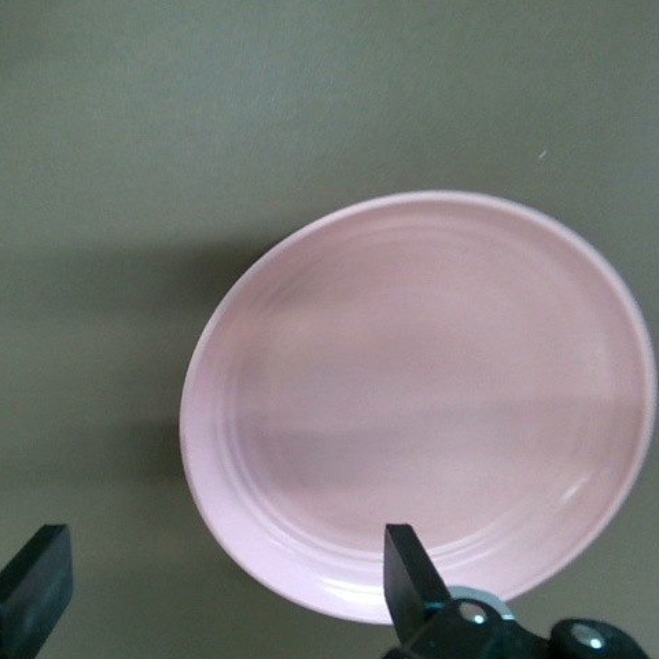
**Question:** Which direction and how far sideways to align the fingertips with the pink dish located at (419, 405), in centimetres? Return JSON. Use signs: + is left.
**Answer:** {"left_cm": -8.2}

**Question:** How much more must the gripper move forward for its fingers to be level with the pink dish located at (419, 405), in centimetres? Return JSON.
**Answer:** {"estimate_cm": 8.3}

